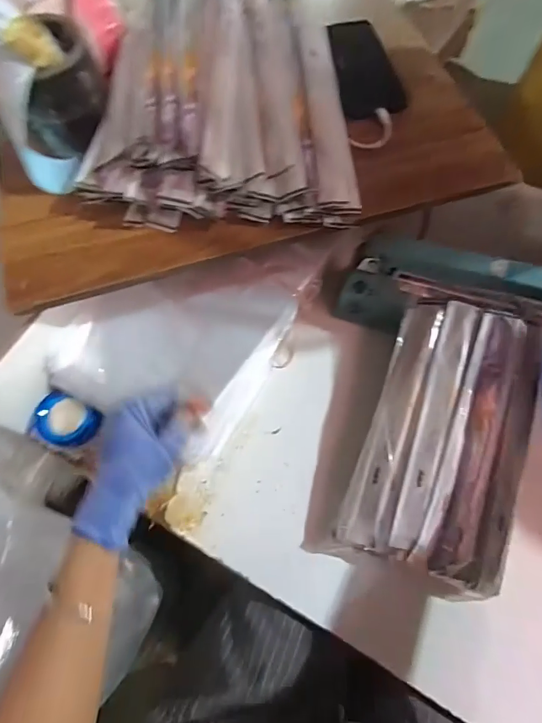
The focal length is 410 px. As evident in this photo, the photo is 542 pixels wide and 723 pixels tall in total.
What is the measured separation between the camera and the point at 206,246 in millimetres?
417

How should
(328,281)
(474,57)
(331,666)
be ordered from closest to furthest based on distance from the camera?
1. (331,666)
2. (328,281)
3. (474,57)

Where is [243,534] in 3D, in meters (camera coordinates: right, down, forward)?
(-0.031, 0.194, 0.455)

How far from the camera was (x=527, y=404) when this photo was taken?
1.340 feet

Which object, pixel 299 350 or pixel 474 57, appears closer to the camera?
pixel 299 350

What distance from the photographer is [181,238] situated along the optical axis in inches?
16.46

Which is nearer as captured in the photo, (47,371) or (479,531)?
(479,531)

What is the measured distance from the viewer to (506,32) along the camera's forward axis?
1720mm

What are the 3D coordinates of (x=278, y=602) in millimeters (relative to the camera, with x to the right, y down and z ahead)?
(8, 256, 430)

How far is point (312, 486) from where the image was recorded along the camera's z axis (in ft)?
1.548

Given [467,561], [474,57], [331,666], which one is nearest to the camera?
[467,561]

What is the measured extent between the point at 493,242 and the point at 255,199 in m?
0.322

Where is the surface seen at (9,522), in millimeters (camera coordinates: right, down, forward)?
(-229, 141, 354)

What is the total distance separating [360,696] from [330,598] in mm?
109

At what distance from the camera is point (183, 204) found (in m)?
0.397

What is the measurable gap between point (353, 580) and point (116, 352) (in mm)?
363

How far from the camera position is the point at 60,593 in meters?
0.297

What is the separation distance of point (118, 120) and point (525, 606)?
2.227ft

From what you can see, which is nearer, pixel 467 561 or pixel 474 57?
pixel 467 561

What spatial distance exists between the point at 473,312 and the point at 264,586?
37.4 cm

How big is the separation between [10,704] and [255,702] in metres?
0.224

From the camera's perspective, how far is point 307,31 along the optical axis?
0.479 meters

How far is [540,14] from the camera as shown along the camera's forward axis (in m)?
1.611
